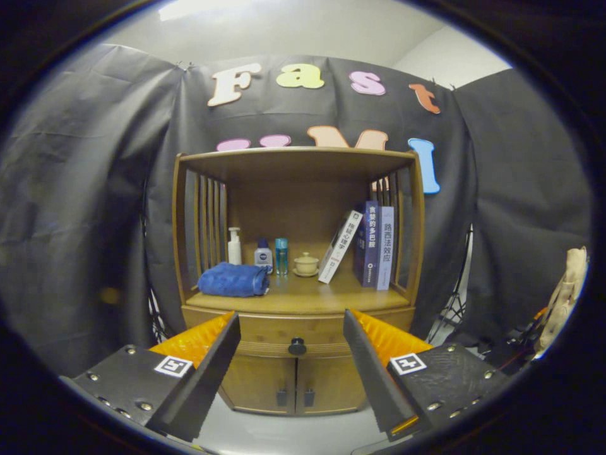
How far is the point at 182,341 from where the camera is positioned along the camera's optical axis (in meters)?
0.081

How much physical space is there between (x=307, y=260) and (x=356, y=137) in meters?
0.599

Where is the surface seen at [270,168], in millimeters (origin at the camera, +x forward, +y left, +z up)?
(529, 85, 182)

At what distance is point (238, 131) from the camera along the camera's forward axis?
29.57 inches

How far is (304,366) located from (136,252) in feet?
2.572

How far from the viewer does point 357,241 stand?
2.150 feet

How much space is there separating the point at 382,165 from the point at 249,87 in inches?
30.57

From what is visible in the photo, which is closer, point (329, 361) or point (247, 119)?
point (329, 361)

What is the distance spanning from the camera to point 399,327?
39.6cm

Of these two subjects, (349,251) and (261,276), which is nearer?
(261,276)

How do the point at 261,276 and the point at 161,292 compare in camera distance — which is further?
the point at 161,292

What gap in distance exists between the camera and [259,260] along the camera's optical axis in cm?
68.7

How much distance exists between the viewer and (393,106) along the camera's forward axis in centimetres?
76.4

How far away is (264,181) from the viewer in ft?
2.330

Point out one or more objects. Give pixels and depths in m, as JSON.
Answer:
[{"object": "closed drawer", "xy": [291, 332], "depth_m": 0.388}]

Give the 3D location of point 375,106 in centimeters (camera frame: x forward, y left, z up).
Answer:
(75.9, -34.1, 64.7)

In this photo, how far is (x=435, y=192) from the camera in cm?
81.3

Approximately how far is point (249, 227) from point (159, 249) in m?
0.410
